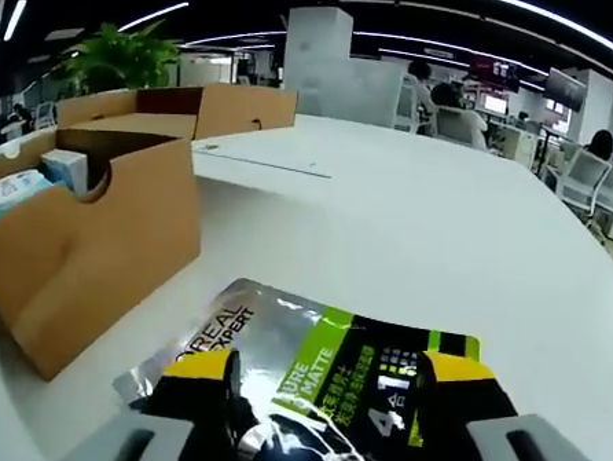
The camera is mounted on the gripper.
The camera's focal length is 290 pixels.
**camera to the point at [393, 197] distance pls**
Roughly 13.7 inches.

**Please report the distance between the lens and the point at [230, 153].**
18.6 inches or so.

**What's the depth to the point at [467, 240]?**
Estimated at 10.4 inches.

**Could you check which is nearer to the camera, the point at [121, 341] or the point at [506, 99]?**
Looks like the point at [121, 341].

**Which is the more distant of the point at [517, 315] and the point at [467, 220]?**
The point at [467, 220], it's more distant.

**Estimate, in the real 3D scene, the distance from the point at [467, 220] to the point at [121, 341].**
Approximately 13.8 inches.

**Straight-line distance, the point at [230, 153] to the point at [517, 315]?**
I'd say 18.2 inches.

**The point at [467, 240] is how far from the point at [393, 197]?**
I get 4.5 inches.

